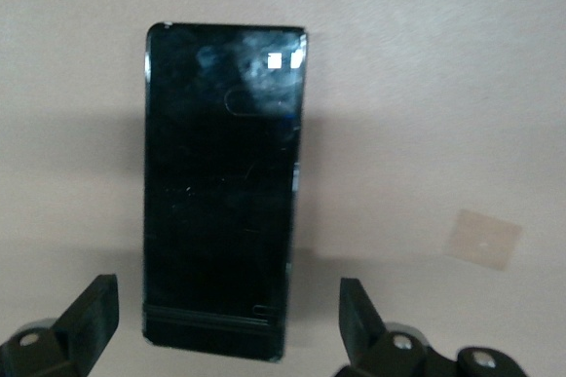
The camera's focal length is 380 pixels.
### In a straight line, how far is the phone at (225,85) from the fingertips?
About 8.6cm straight-line.

